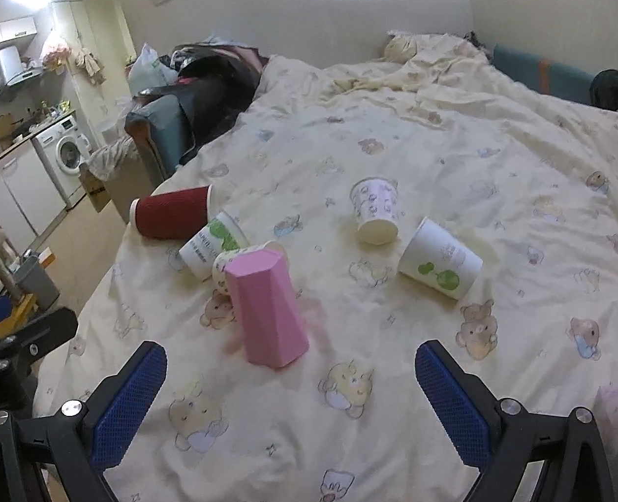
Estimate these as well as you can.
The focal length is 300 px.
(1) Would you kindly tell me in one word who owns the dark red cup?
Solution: Unknown
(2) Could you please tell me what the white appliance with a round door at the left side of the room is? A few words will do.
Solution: A washing machine
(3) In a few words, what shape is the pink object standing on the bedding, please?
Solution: A tapered hexagonal prism
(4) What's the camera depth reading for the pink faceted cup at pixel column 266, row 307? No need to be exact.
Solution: 246 mm
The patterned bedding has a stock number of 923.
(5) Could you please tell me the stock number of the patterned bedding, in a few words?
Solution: Stock number 923
